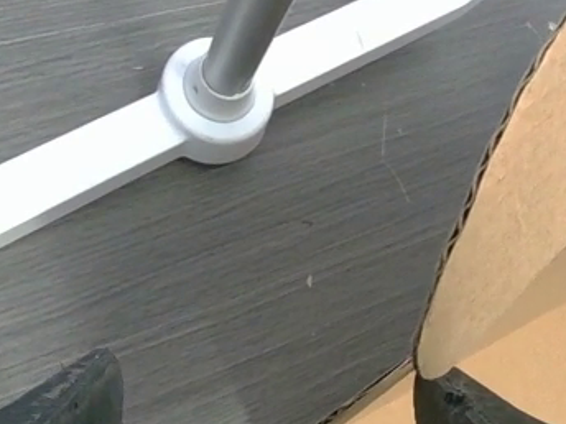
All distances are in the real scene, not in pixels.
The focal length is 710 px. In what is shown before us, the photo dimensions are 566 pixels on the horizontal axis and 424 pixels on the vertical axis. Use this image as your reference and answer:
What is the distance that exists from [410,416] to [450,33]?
243 mm

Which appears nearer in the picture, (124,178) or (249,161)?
(124,178)

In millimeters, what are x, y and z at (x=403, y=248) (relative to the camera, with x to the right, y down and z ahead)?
(68, 21, 398)

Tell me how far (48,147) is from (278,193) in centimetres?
12.1

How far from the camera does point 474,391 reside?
0.370ft

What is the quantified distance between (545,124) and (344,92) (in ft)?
1.07

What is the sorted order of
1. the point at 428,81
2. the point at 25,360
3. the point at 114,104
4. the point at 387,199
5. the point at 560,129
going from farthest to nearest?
the point at 428,81 → the point at 387,199 → the point at 114,104 → the point at 25,360 → the point at 560,129

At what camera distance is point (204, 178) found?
1.234 feet

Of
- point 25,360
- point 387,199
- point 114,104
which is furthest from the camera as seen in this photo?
point 387,199

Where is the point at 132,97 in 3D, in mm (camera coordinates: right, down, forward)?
(-79, -59, 379)

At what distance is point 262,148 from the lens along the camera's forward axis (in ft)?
1.29

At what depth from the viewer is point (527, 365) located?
397 mm

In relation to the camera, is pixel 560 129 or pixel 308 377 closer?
pixel 560 129

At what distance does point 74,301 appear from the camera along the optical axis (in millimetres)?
334

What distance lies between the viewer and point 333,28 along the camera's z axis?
15.37 inches

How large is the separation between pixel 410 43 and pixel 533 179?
36.2 cm

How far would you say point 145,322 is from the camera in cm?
34.0

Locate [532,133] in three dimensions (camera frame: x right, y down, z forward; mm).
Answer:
(34, -11, 100)

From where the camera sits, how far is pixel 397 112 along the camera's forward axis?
429 millimetres

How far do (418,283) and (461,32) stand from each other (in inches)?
6.85

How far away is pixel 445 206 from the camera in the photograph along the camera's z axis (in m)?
0.42

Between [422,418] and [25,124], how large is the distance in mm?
286

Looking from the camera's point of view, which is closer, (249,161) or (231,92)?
(231,92)
